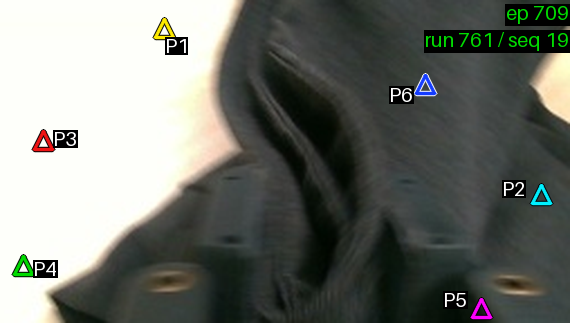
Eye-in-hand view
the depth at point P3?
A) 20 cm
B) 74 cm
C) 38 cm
A)
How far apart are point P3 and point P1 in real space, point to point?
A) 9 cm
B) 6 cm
A)
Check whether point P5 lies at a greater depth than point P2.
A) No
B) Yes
A)
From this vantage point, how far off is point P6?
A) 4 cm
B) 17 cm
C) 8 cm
B)
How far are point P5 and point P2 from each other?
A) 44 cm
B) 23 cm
B)
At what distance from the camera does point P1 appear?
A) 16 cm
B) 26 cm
B)
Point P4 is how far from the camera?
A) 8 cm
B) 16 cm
B)
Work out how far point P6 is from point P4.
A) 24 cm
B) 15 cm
B)
